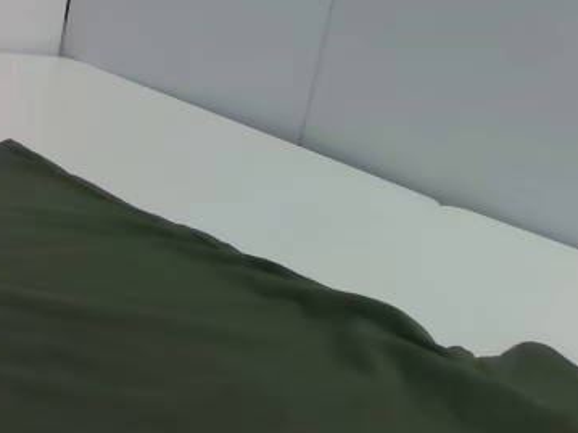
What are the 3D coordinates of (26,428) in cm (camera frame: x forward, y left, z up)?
(39.4, 10.4, -8.4)

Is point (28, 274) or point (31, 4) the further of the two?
point (31, 4)

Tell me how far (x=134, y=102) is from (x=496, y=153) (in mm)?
401

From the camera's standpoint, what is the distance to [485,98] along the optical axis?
93.3 cm

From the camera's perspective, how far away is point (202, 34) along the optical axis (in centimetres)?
112.5

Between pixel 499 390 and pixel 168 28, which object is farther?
pixel 168 28

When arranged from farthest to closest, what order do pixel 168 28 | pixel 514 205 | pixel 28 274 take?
pixel 168 28 > pixel 514 205 > pixel 28 274

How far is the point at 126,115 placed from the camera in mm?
1005

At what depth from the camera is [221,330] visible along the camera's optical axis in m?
0.528

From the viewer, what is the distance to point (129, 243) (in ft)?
2.066

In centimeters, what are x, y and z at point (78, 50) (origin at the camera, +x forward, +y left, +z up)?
(123.6, 26.7, 21.0)

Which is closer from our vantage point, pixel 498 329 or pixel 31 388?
pixel 31 388

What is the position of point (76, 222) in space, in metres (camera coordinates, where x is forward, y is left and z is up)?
(0.644, 0.139, -0.004)

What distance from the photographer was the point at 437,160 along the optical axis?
38.29 inches

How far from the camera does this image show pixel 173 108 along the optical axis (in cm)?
109.9

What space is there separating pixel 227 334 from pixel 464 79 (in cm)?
50.3

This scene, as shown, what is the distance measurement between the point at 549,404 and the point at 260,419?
0.510 feet

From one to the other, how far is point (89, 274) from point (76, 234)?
69 mm

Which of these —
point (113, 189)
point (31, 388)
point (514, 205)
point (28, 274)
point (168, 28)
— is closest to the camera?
point (31, 388)

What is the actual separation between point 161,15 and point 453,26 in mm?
378

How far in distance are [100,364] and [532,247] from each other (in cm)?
50.6

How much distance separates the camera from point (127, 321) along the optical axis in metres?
0.513

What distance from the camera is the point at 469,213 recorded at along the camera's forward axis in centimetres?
93.7
